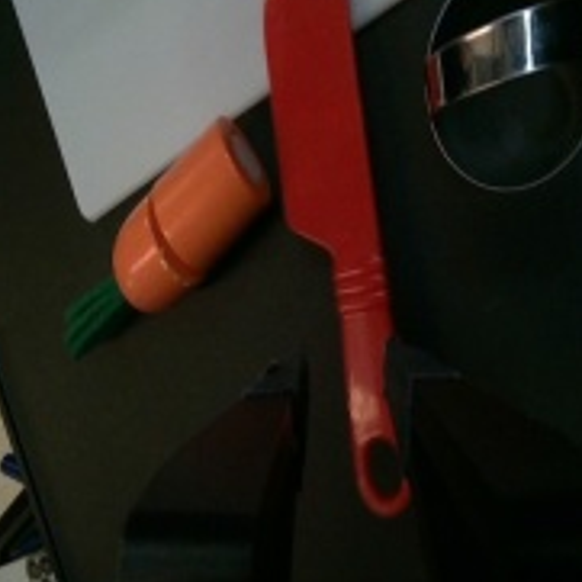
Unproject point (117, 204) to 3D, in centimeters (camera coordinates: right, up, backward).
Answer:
(-9.0, 3.4, -26.8)

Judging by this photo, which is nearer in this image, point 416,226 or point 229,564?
point 229,564

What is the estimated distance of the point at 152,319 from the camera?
270 millimetres

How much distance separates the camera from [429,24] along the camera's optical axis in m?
0.197

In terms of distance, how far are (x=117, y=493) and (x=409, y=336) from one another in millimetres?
192

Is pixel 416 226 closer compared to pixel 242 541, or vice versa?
pixel 242 541

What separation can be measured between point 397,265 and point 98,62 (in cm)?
16.7

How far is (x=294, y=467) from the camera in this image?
0.120 m

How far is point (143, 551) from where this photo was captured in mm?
71

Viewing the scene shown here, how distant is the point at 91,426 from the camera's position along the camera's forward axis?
300 millimetres

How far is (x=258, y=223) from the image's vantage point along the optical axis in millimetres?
238

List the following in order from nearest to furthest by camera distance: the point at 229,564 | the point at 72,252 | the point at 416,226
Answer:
the point at 229,564, the point at 416,226, the point at 72,252

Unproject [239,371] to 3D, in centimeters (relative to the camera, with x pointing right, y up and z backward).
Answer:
(-2.6, -3.0, -25.4)

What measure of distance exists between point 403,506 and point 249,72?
159mm

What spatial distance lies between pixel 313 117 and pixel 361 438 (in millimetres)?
104

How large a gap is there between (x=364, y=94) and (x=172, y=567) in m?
0.173

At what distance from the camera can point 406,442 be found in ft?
0.396

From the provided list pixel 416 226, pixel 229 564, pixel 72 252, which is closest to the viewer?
pixel 229 564

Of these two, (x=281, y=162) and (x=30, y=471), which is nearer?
(x=281, y=162)

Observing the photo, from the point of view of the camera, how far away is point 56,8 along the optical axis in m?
0.262

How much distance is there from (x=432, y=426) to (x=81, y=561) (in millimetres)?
296

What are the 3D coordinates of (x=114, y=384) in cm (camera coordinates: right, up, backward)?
(-9.9, -4.0, -28.8)

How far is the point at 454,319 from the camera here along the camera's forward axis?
0.208 meters
